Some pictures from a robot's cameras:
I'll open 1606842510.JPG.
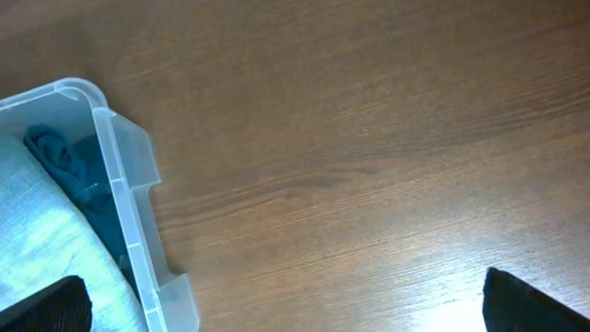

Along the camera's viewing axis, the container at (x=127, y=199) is 28.9 cm out.
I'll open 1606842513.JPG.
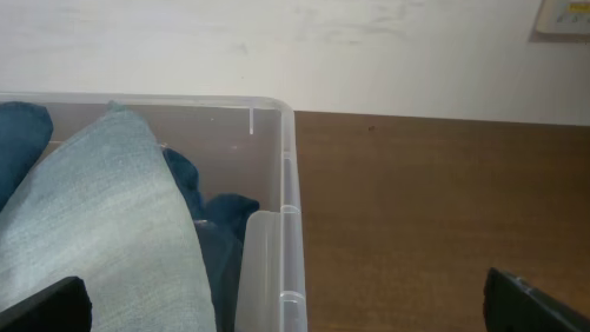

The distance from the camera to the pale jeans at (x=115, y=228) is 19.5 cm.
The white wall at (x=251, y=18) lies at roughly 55.8 cm from the camera.
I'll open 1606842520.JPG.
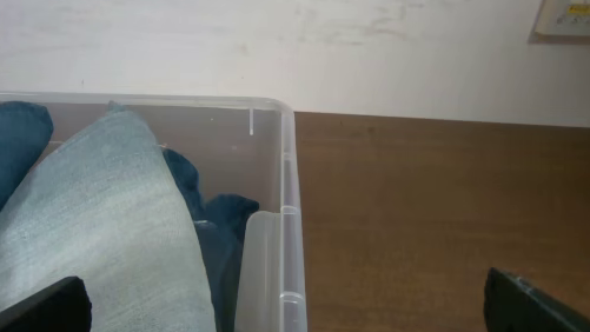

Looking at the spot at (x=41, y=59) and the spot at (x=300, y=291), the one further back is the spot at (x=41, y=59).
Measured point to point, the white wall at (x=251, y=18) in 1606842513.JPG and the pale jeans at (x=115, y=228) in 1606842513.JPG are 44.3 cm apart.
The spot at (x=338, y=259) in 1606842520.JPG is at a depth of 34.8 cm.
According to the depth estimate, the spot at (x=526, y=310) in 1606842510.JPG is 8.1 cm from the camera.
